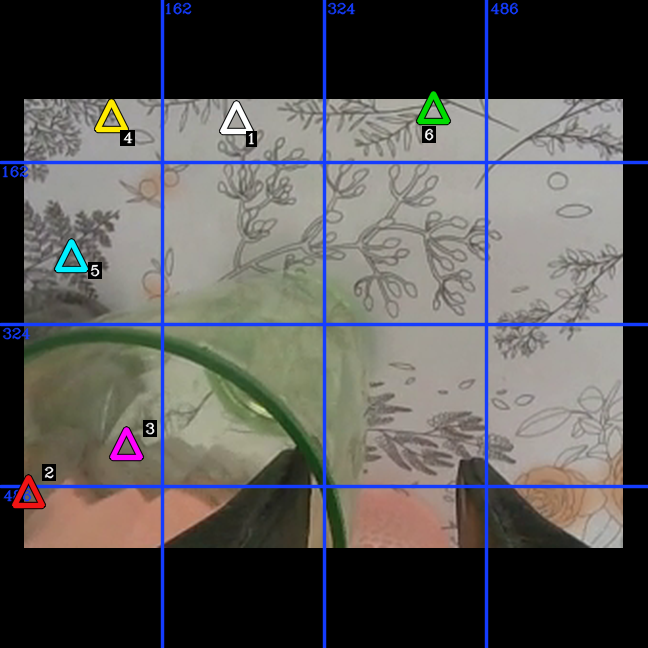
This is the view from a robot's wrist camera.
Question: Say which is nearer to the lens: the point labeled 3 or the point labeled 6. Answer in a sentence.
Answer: Pretty sure it's the point labeled 3.

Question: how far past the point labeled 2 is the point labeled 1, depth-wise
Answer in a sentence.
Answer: Depth difference is 9.9 cm.

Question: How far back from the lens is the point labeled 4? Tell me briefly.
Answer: About 27.1 cm from the camera.

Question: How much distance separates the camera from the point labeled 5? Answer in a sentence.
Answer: The camera is 28.7 cm from the point labeled 5.

